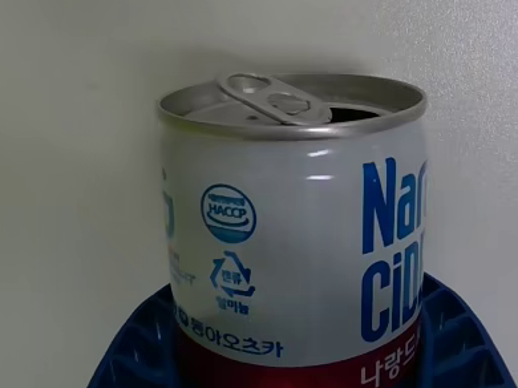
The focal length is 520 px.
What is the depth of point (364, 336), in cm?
9.0
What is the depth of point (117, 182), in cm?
14.0
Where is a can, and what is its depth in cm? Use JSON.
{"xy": [296, 243], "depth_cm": 8.3}
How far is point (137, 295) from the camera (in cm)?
14.7
